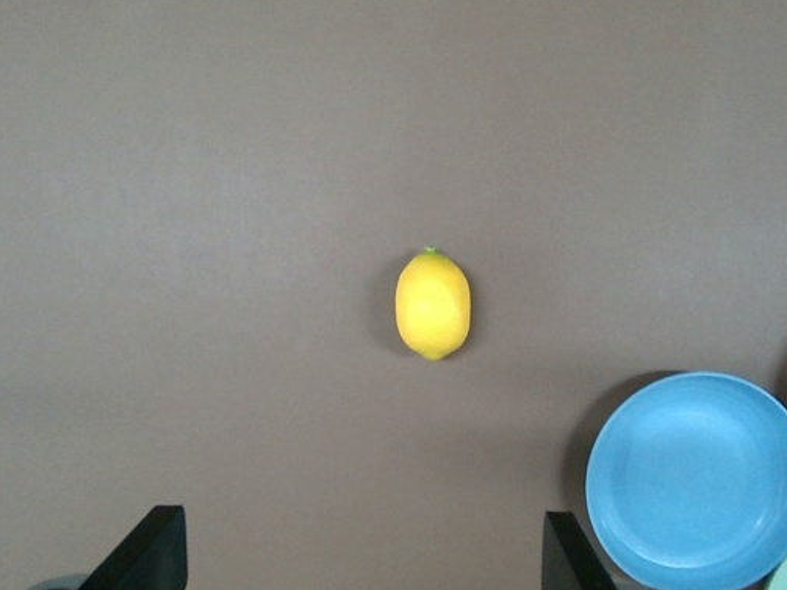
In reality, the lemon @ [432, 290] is 6 centimetres wide.
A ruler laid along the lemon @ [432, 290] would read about 9 centimetres.
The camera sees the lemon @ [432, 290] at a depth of 48 centimetres.
